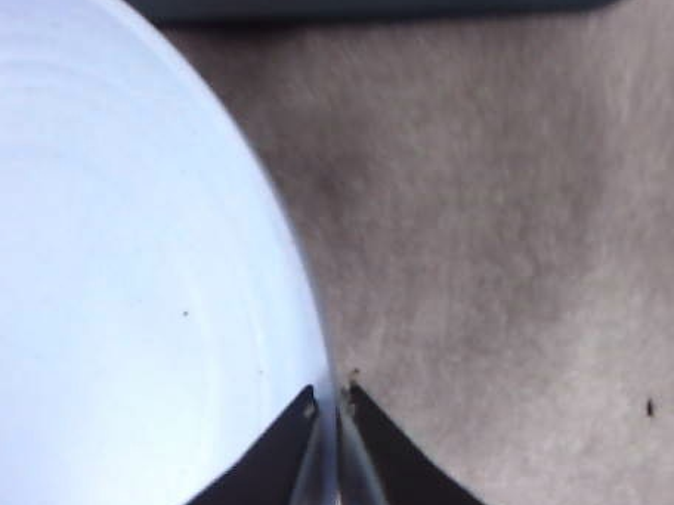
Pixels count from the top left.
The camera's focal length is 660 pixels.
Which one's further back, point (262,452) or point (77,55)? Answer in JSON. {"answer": "point (77,55)"}
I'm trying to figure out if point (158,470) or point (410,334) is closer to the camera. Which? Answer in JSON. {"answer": "point (158,470)"}
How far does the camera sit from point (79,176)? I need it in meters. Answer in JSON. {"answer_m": 0.170}
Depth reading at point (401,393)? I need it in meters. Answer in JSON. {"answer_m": 0.239}
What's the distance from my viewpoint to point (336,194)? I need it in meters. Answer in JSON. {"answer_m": 0.254}
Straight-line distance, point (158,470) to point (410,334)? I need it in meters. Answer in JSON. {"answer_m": 0.102}
